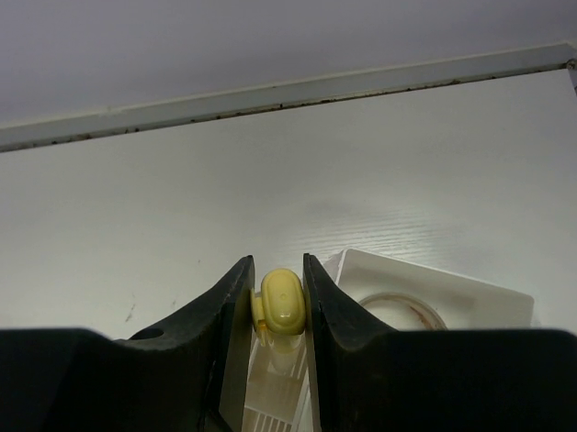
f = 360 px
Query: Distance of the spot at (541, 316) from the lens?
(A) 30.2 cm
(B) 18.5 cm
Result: A
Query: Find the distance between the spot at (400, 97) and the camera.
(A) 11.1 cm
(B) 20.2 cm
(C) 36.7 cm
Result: C
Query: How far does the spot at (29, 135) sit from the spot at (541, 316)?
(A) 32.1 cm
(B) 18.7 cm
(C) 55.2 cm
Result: C
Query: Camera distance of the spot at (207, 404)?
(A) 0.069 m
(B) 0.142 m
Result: A
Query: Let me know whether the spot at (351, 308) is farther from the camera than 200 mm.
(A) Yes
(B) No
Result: B
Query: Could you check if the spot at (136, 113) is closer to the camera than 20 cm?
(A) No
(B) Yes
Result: A
